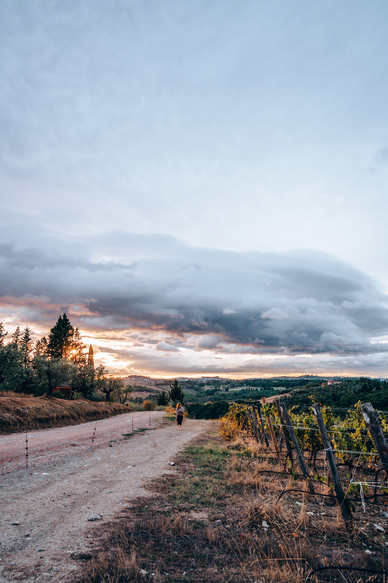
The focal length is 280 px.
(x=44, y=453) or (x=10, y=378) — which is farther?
(x=10, y=378)

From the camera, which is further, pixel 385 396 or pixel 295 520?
pixel 385 396

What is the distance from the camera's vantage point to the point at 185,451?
13.5 m

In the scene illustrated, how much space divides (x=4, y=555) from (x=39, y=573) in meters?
0.96

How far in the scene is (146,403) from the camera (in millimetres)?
50344

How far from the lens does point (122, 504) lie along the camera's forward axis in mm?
6688

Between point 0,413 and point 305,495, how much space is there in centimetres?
2032

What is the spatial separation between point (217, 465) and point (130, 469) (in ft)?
10.7

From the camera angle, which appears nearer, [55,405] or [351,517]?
[351,517]

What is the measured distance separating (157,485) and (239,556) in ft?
14.1

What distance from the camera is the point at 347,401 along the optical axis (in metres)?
30.5

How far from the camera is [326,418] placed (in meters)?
11.2

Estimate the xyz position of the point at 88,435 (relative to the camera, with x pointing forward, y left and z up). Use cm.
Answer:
(1812, 682, -927)

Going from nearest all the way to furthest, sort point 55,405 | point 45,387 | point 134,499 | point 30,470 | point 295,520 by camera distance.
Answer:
point 295,520 → point 134,499 → point 30,470 → point 55,405 → point 45,387

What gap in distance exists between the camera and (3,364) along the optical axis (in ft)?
98.0

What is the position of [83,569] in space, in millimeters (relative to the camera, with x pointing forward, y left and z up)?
(4105, 1619, -4067)

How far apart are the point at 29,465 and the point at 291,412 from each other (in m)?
18.0

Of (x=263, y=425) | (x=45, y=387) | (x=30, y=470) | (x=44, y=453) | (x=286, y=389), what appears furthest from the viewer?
(x=286, y=389)

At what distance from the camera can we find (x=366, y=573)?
13.5ft

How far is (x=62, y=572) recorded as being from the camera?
4070 mm

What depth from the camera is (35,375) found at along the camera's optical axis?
1447 inches

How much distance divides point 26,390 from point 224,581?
40001mm

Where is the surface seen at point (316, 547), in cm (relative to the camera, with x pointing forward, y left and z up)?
(486, -213, -443)
